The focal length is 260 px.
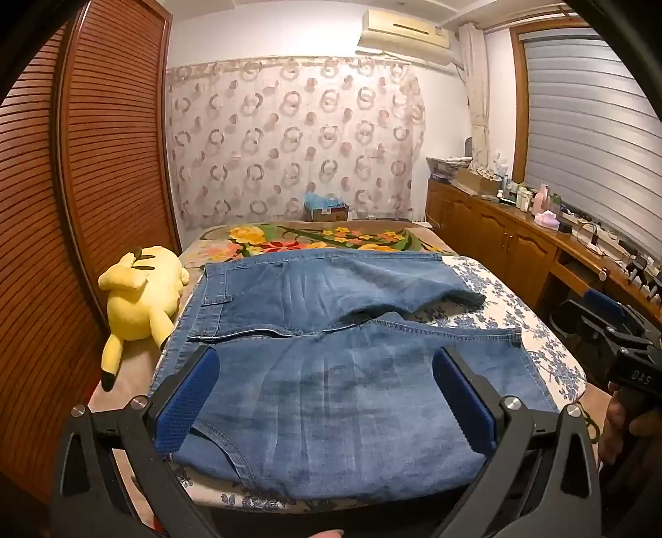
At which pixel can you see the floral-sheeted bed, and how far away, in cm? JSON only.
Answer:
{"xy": [534, 331], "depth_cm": 35.2}

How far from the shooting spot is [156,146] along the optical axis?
3.037 ft

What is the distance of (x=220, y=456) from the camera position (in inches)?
7.41

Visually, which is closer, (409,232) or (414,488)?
(414,488)

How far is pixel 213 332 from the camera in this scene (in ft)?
1.152

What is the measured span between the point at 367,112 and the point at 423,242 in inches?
50.56

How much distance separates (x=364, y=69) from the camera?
1.611 m

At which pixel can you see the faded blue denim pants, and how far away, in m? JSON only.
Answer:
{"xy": [331, 352], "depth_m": 0.294}

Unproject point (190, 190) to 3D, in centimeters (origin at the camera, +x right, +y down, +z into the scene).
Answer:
(-118.7, -77.2, 194.9)

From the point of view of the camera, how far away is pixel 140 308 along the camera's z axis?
52.9 cm

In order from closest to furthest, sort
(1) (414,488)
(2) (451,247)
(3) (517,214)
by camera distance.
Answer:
(1) (414,488) → (3) (517,214) → (2) (451,247)

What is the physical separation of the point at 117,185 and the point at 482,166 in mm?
2481

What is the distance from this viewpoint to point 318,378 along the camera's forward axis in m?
0.260

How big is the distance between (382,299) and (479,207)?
1640 mm

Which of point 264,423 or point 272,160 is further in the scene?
point 272,160

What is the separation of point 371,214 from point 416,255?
5.906ft

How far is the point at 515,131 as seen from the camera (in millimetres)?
1367

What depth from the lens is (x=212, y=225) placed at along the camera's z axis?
214.0cm

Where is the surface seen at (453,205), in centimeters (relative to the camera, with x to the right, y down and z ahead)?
(106.9, -61.3, 189.0)
